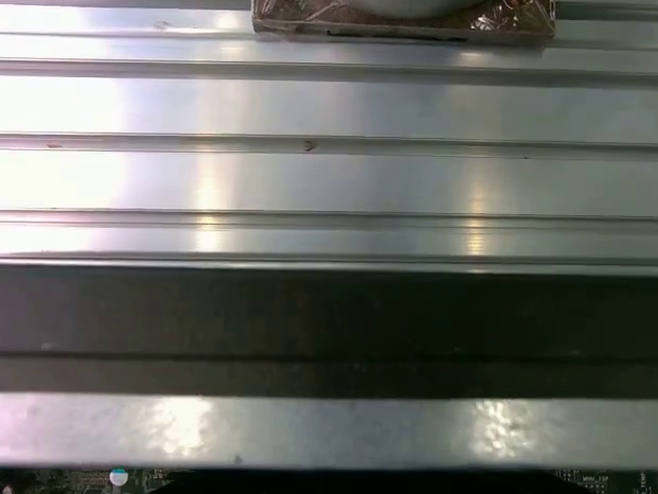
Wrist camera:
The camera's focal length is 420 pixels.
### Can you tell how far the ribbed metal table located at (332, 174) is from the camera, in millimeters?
219 mm.

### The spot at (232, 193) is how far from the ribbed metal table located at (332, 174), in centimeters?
5.2 cm.

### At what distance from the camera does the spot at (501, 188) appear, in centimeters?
21.9 cm.

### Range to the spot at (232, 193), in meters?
0.217 m.

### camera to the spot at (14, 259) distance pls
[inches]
8.2 in.

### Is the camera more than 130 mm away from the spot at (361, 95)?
Yes.

